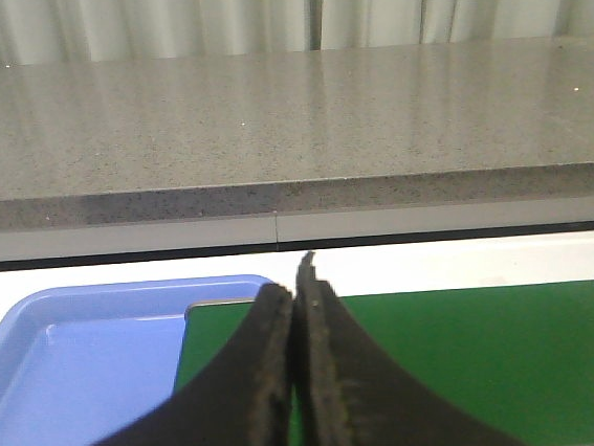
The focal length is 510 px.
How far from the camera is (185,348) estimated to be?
1.310ft

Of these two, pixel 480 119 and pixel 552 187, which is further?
pixel 480 119

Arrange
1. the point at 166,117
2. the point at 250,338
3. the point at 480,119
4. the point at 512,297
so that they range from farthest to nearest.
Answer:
the point at 166,117, the point at 480,119, the point at 512,297, the point at 250,338

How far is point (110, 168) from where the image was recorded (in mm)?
621

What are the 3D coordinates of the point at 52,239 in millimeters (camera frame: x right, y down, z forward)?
(-283, 18, 600)

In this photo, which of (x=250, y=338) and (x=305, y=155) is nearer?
(x=250, y=338)

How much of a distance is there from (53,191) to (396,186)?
0.384m

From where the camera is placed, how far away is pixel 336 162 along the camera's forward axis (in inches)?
23.86

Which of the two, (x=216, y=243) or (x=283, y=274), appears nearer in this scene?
(x=283, y=274)

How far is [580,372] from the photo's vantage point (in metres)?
0.358

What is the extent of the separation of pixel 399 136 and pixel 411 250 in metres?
0.155

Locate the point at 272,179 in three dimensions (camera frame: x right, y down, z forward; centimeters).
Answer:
(-2.7, -4.9, 57.7)

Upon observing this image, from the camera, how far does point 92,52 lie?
3.596ft

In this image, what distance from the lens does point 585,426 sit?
1.057 feet

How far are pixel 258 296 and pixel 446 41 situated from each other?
1.136 m

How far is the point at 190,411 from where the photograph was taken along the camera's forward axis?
2.68 inches

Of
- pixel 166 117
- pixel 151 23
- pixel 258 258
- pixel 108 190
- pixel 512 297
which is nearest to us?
pixel 512 297

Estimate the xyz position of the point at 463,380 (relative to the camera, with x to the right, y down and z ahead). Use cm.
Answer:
(11.4, 10.7, 35.9)

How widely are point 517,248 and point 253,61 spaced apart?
68.5 cm

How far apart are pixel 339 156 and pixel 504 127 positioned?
0.228 m

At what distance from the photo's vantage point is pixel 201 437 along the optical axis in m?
0.063

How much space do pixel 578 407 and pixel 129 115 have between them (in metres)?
0.690

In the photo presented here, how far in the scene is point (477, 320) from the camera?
405 mm
